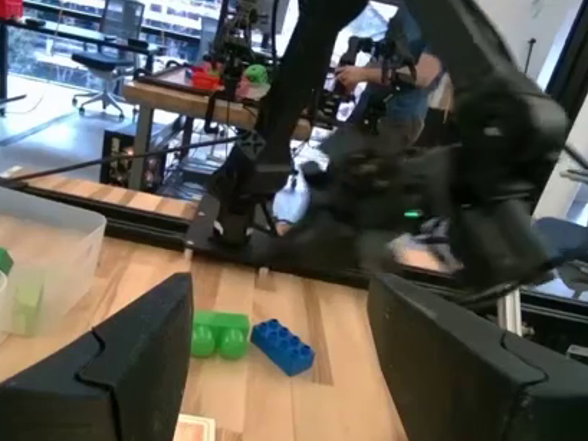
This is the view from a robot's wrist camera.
> please estimate depth for the green brick located at (217, 338)
Report lengths in centimetres.
46.2 cm or so.
> How far away from the viewer does the spot at (375, 230) sit in centimetres?
Maybe 37.4 cm.
> I'd like the distance from the camera to the spot at (581, 331). Report lengths in centimetres.
I'd estimate 70.5 cm.
